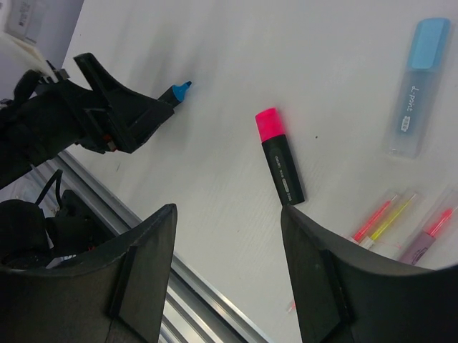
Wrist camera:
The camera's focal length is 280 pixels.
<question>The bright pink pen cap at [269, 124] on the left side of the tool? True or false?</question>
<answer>false</answer>
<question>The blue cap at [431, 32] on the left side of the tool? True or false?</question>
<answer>false</answer>
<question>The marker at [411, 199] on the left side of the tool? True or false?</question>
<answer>false</answer>
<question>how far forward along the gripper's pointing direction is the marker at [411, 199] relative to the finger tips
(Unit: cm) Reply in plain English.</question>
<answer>Projected onto the approach axis, the distance from the fingertips to the marker at [411, 199] comes to 5.4 cm.</answer>
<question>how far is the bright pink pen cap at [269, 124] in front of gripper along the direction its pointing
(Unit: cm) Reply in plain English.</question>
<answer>Only counting the approach direction, the bright pink pen cap at [269, 124] is forward of the fingertip plane by 14.9 cm.</answer>
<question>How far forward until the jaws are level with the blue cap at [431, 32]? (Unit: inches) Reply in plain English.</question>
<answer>Moving straight along its axis, the tool tip reaches the level of the blue cap at [431, 32] after 6.0 in.</answer>
